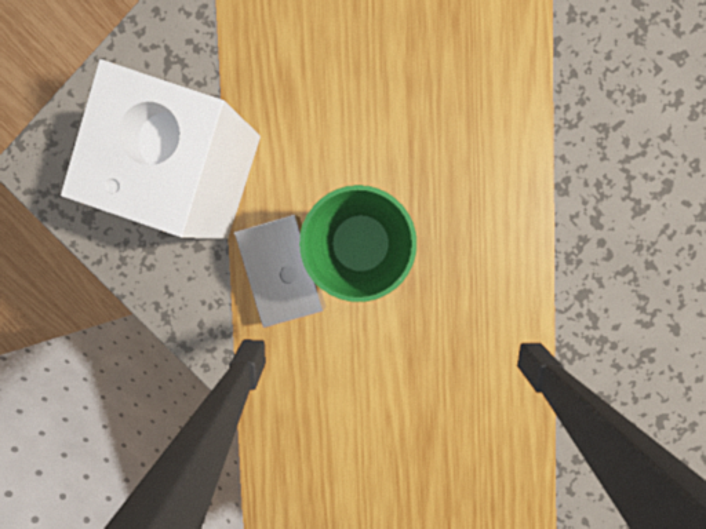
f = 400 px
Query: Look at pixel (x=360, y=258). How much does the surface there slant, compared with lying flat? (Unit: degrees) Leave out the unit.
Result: 0
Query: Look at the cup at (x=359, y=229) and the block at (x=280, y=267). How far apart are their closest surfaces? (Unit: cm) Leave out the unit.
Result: 1.3
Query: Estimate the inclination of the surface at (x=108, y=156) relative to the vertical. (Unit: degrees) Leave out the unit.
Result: 90
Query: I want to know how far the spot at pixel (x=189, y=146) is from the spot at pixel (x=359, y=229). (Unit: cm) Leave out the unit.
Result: 13.2
